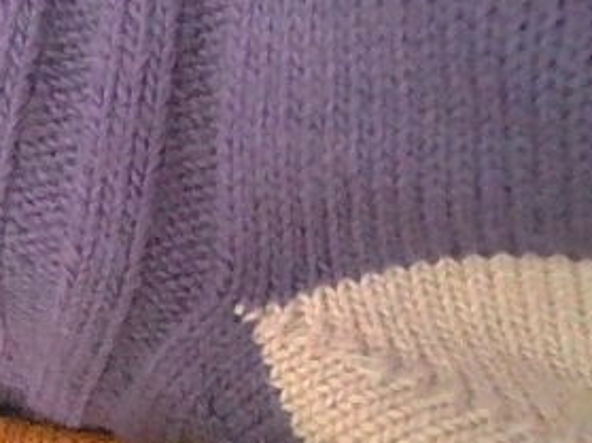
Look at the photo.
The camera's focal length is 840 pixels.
The depth at pixel 355,132 is 6.6 centimetres.
Along the camera's viewing axis, pixel 3,424 is 8.8 centimetres out.
In camera coordinates, pixel 433,427 has a depth of 6.7 centimetres.
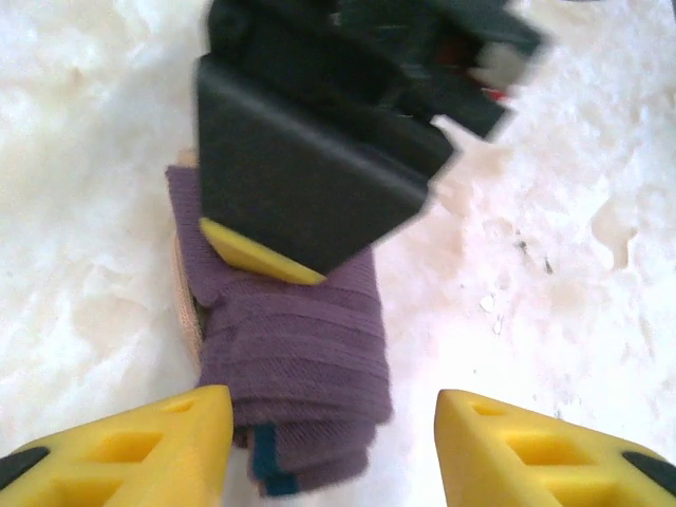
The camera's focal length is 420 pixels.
The depth at pixel 653,179 is 25.5 centimetres.
Along the camera's viewing axis, pixel 620,381 is 19.1 centimetres out.
In camera coordinates, pixel 345,218 has a depth of 10.0 centimetres.
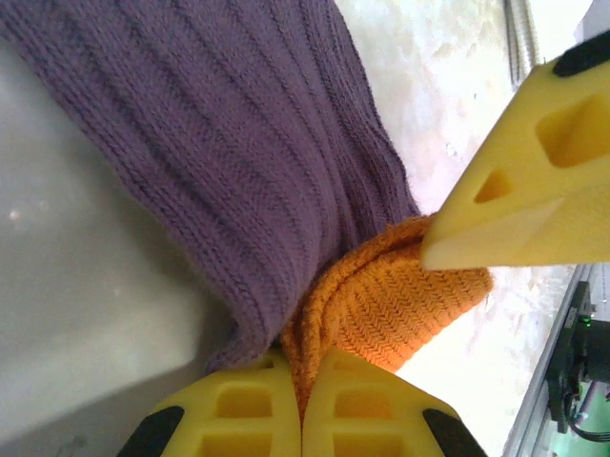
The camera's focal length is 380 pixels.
The depth at pixel 73,182 is 6.4 centimetres.
Along the camera's viewing axis, pixel 238,208 is 7.2 centimetres out.
In camera coordinates, pixel 547,409 has a depth of 33.2 centimetres.
